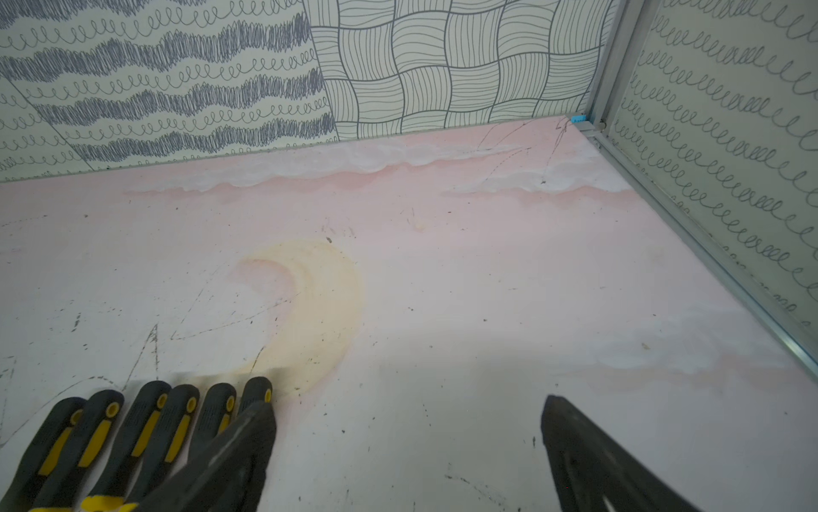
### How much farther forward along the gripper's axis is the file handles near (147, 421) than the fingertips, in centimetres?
Roughly 5.1 cm.

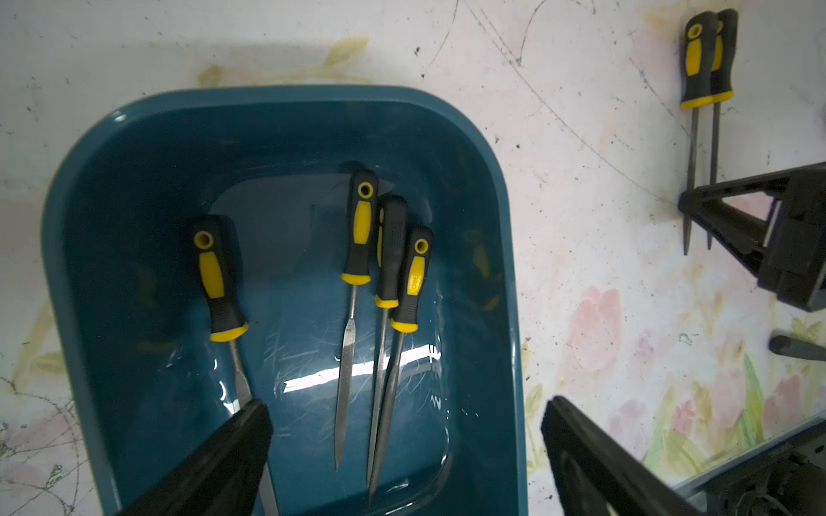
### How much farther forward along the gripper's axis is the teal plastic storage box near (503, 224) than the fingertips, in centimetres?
Roughly 5.8 cm.

